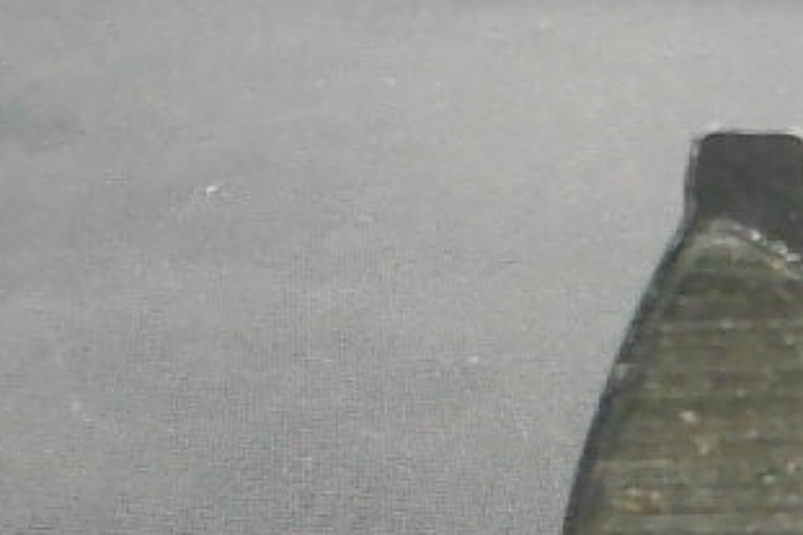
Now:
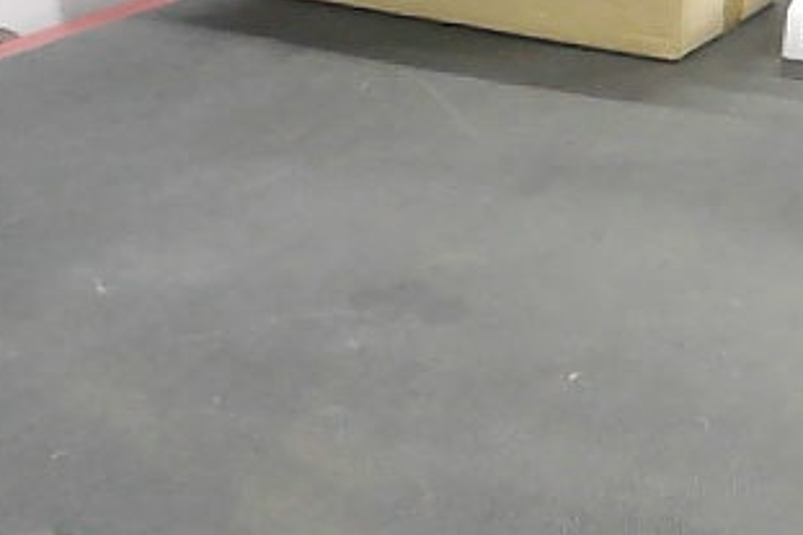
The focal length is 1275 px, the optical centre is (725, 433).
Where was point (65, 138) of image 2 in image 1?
out of view
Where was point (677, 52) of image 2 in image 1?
out of view
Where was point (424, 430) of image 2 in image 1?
[43, 276]
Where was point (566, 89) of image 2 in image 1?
out of view
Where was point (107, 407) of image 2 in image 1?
out of view
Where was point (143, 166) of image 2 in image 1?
out of view
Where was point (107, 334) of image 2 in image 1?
out of view
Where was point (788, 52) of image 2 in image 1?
out of view
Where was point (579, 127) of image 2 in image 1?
out of view
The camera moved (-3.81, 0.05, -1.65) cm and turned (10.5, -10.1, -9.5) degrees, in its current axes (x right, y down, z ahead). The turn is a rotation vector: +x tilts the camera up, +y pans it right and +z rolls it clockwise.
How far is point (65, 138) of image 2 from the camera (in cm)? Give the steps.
In image 1: out of view, so can't triangulate
Estimated depth ≈ 90.2 cm
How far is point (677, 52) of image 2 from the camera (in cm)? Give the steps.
In image 1: out of view, so can't triangulate
Estimated depth ≈ 111.1 cm
